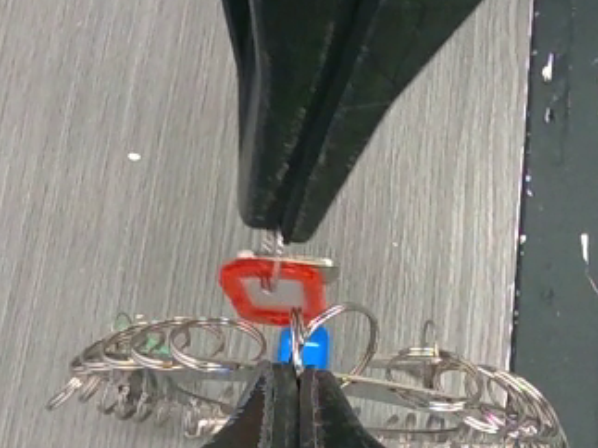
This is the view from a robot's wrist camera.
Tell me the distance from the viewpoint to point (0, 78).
379 millimeters

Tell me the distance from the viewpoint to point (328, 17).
97 millimeters

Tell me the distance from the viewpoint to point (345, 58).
103 millimeters

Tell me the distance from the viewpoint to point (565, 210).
349 millimeters

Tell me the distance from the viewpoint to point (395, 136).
364 millimeters

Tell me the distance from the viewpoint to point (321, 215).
132 millimeters

